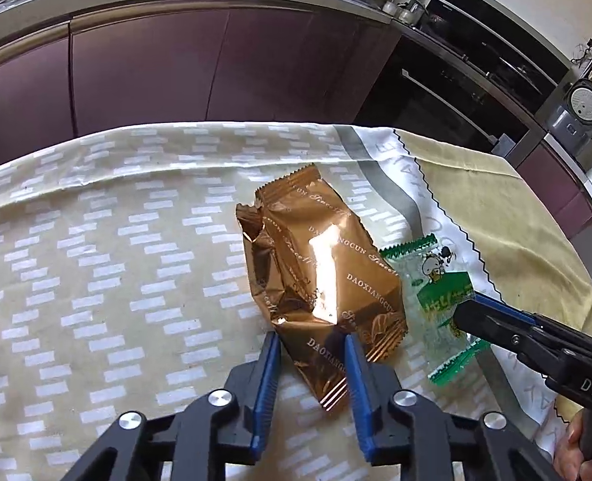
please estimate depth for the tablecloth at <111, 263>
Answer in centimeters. 12 centimeters
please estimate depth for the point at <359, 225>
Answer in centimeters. 14 centimeters
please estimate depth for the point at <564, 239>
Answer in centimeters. 36 centimeters
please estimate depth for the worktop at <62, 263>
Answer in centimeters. 11 centimeters
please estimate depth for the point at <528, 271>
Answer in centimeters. 25 centimeters
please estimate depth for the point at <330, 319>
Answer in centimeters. 12 centimeters
